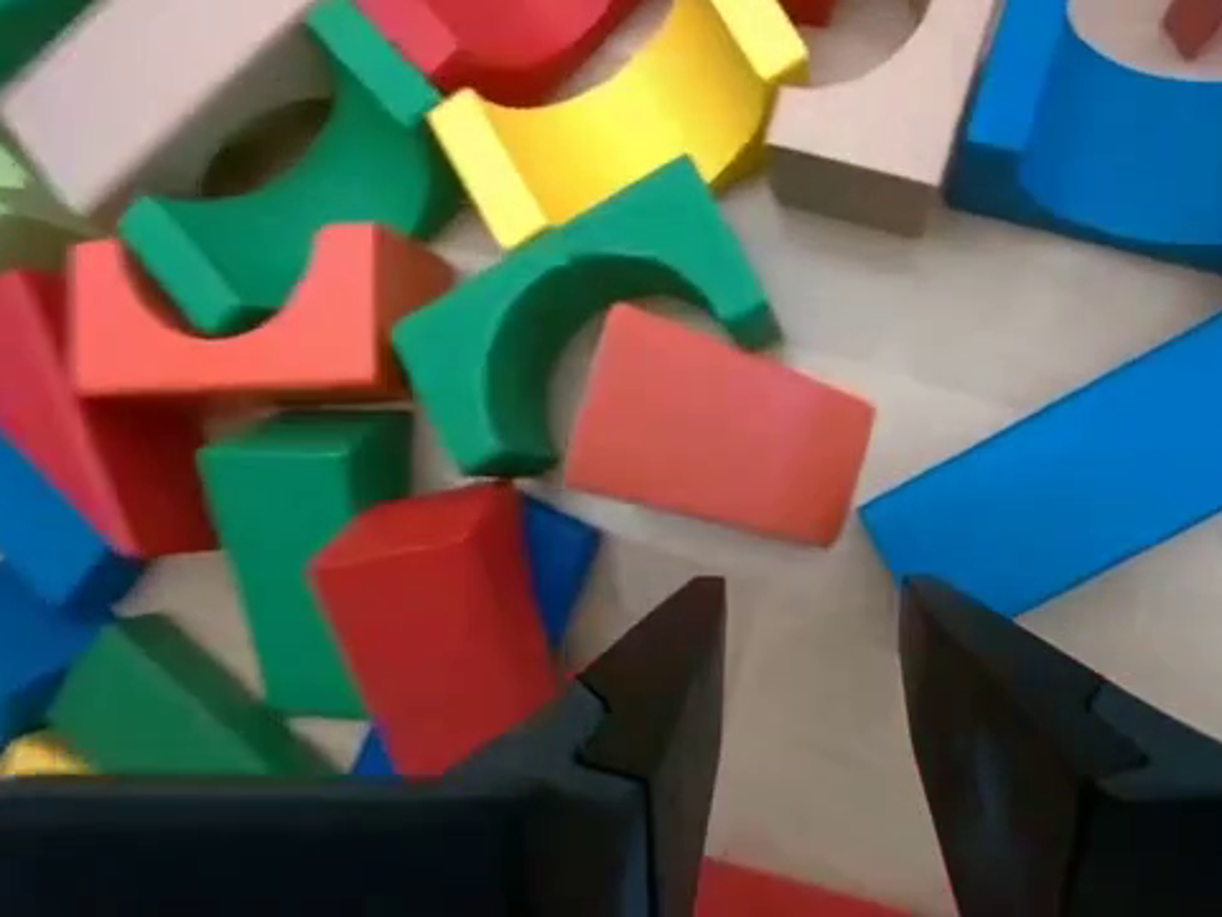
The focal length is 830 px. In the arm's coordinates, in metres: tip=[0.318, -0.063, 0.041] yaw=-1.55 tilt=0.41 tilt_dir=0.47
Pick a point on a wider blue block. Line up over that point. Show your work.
Wider blue block: pixel (1, 640)
Spot straight below the gripper: (837, 561)
Gap right in the picture ≈ -0.164 m
Gap up in the picture ≈ -0.018 m
Picture right, in the arm's axes = (cos(yaw), sin(yaw)) = (cos(-1.55), sin(-1.55)) = (0.021, -1.000)
Picture up, in the arm's axes = (-sin(yaw), cos(yaw)) = (1.000, 0.021)
Move = gap right * picture right + gap up * picture up = -0.164 * (0.021, -1.000) + (-0.018) * (1.000, 0.021) = (-0.021, 0.164) m
Target = tip + move = (0.318, -0.063) + (-0.021, 0.164) = (0.297, 0.101) m
Length of the move = sqrt((-0.021)^2 + 0.164^2) = 0.165 m
Lined up already (within 0.02 m)? 0.165 >= 0.02, so no
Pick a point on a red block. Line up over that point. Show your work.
Red block: pixel (418, 576)
Spot straight below the gripper: (837, 561)
Gap right in the picture ≈ -0.064 m
Gap up in the picture ≈ -0.001 m
Picture right, in the arm's axes = (cos(yaw), sin(yaw)) = (cos(-1.55), sin(-1.55)) = (0.021, -1.000)
Picture up, in the arm's axes = (-sin(yaw), cos(yaw)) = (1.000, 0.021)
Move = gap right * picture right + gap up * picture up = -0.064 * (0.021, -1.000) + (-0.001) * (1.000, 0.021) = (-0.002, 0.064) m
Target = tip + move = (0.318, -0.063) + (-0.002, 0.064) = (0.316, 0.001) m
Length of the move = sqrt((-0.002)^2 + 0.064^2) = 0.064 m
Lined up already (within 0.02 m)? 0.064 >= 0.02, so no
